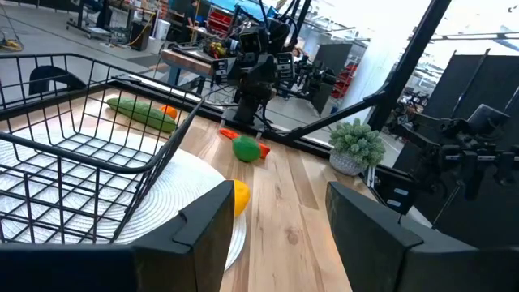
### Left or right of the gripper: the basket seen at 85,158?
Left.

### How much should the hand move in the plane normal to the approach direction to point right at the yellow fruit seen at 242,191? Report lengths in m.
You'd move 0.04 m to the left and 0.13 m down.

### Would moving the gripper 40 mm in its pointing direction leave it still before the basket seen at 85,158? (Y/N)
Y

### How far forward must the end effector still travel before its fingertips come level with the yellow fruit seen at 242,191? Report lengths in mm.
234 mm along the approach axis.

